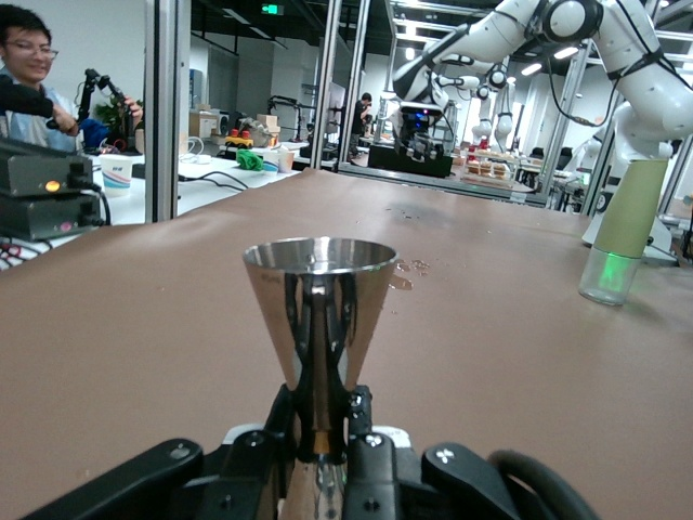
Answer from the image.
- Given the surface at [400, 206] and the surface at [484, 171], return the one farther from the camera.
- the surface at [484, 171]
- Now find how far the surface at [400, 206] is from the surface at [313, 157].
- 0.68 meters
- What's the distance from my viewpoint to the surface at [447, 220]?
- 1.20 meters
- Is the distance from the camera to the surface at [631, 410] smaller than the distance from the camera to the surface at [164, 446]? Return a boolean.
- false
